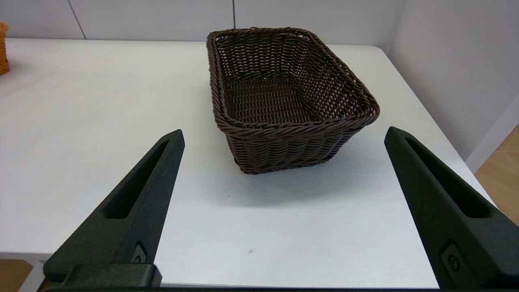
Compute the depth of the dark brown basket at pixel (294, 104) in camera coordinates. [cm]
Somewhere near 49.9 cm.
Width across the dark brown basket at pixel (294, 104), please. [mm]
Something like 215 mm.
